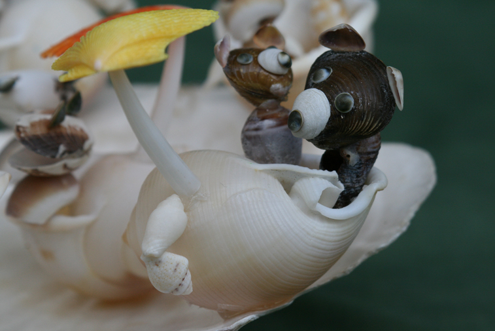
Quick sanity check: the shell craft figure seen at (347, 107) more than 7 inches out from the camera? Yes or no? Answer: no
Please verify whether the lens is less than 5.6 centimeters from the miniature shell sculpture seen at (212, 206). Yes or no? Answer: no
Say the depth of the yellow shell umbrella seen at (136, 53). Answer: Around 11.5 centimeters.
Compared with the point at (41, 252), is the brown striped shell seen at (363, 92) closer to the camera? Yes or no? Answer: yes
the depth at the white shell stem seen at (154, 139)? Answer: 12.9 centimeters, roughly.
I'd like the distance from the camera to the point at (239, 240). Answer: Around 13.1 centimeters.
